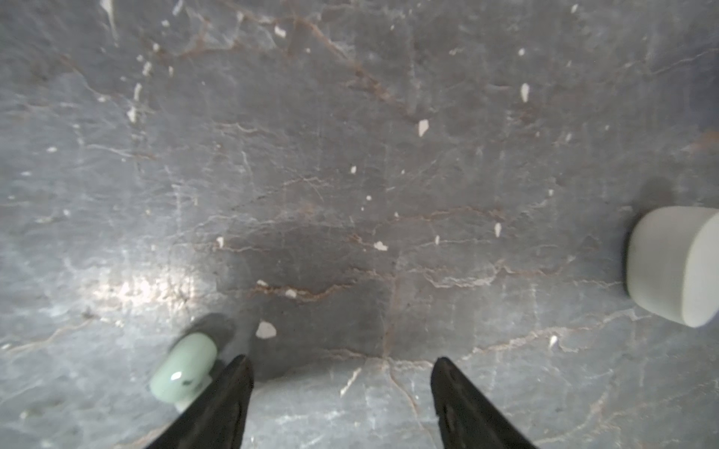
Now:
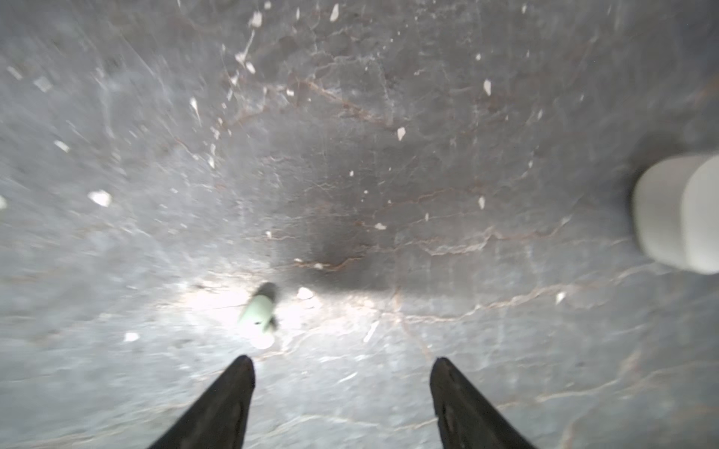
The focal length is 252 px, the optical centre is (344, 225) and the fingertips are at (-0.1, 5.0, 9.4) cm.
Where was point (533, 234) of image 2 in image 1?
[540, 270]
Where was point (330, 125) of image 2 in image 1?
[333, 96]
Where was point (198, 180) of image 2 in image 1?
[102, 138]
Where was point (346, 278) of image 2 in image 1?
[327, 311]
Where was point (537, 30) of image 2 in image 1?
[582, 37]
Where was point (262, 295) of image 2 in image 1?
[200, 332]
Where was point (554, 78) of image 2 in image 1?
[588, 99]
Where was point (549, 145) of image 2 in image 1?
[571, 174]
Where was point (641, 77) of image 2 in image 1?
[656, 117]
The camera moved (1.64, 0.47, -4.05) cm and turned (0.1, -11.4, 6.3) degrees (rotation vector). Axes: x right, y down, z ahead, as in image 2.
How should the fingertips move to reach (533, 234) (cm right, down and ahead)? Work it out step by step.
Match in image 1: (540, 270)
Lens distortion: small
Corrected for the turn = (540, 270) rotated by (-0.1, 11.4, -6.3) degrees = (642, 250)
Disparity in x = 642 - 533 = 109 px
Pixels from centre = 642 - 344 = 298 px
Depth = (focal length * move right - pixels from centre * move ahead) / disparity = (252 * 1.64 - 298 * (-4.05)) / 109 = (413.28 - (-1206.9)) / 109 = 1620.18 / 109 = 14.9 cm
Right of the camera = (x - centre x) * depth / focal length = (533 - 344) * 14.9 / 252 = 11.2 cm
Down from the camera = (y - centre y) * depth / focal length = (234 - 225) * 14.9 / 252 = 0.5 cm
Offset = (right, down, depth) - fingertips = (11.2, 0.5, 14.9) - (-0.1, 5.0, 9.4) = (11.3, -4.5, 5.5) cm
Between the fingers? no
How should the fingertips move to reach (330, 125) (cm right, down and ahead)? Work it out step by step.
Match in image 1: (333, 96)
Lens distortion: small
Corrected for the turn = (333, 96) rotated by (-0.1, 11.4, -6.3) degrees = (369, 95)
Disparity in x = 369 - 330 = 39 px
Pixels from centre = 369 - 344 = 25 px
Depth = (focal length * move right - pixels from centre * move ahead) / disparity = (252 * 1.64 - 25 * (-4.05)) / 39 = (413.28 - (-101.25)) / 39 = 514.53 / 39 = 13.2 cm
Right of the camera ~ -0.7 cm
Down from the camera ~ -4.9 cm
Offset = (right, down, depth) - fingertips = (-0.7, -4.9, 13.2) - (-0.1, 5.0, 9.4) = (-0.6, -9.9, 3.8) cm
Between the fingers? no
